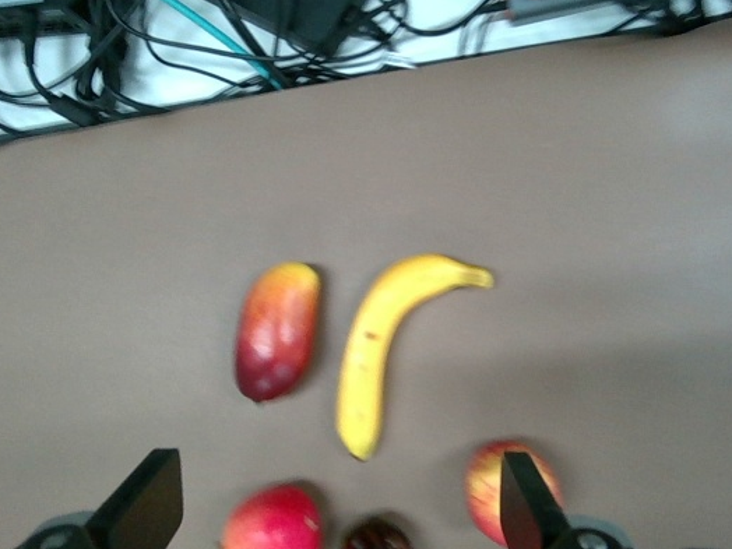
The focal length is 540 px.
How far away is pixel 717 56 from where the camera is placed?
1.495 ft

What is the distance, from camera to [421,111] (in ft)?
1.611

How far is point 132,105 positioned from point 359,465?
0.400 meters

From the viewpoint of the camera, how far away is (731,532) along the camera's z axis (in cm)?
42.8

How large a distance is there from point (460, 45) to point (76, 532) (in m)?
0.486

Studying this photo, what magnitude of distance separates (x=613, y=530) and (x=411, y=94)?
41.4 centimetres

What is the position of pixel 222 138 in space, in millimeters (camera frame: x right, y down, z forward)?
(-136, -129, 518)

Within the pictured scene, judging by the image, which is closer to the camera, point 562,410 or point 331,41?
point 562,410

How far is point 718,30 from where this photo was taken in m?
0.457

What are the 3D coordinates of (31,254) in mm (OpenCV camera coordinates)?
(-331, -19, 537)

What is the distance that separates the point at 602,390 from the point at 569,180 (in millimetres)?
181

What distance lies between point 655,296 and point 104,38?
55.2 cm

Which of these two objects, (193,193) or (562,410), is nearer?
(562,410)

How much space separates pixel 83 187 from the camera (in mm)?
535

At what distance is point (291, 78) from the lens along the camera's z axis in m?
0.514

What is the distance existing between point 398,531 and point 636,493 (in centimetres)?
19.9

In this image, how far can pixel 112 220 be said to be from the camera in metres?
0.528

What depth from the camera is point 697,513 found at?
43.3 cm

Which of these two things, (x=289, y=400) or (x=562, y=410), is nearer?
(x=562, y=410)

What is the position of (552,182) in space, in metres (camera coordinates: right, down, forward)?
(0.163, -0.080, 0.468)

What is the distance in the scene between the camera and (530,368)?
1.511 ft
